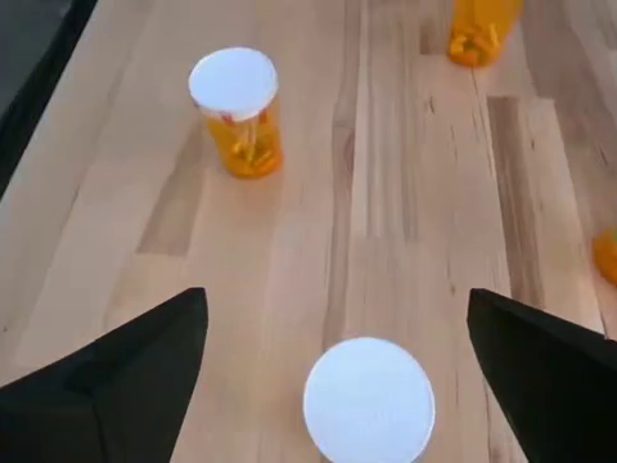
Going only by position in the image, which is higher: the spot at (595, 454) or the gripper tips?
The gripper tips.
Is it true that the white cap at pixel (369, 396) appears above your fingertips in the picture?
No.
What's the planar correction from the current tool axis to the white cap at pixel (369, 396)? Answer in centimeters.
Right: 1.1 cm, then down: 4.8 cm.
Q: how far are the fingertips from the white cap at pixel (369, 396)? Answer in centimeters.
About 5.2 cm.
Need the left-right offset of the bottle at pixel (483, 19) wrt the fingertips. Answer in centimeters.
Right: 10.4 cm.
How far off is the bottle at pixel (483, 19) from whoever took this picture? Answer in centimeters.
About 26.7 cm.
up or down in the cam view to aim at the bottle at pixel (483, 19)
Up.
